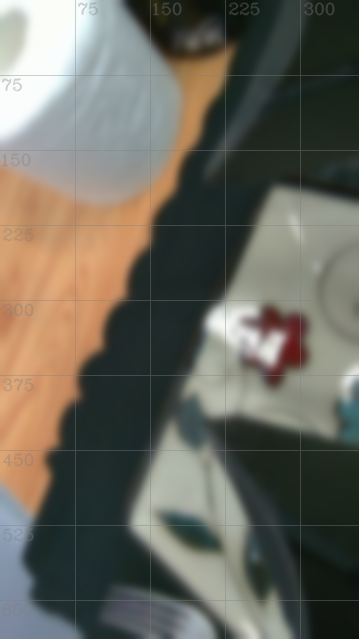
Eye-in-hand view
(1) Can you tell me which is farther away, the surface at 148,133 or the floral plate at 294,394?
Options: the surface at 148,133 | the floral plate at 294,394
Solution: the surface at 148,133
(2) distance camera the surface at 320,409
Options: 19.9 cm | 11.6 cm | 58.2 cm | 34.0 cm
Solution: 19.9 cm
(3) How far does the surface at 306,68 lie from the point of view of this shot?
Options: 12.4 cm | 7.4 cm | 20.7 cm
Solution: 7.4 cm
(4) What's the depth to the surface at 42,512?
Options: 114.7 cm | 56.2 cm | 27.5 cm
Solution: 27.5 cm
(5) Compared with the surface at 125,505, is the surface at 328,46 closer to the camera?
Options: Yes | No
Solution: Yes
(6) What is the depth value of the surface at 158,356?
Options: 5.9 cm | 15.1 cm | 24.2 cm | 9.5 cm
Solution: 24.2 cm
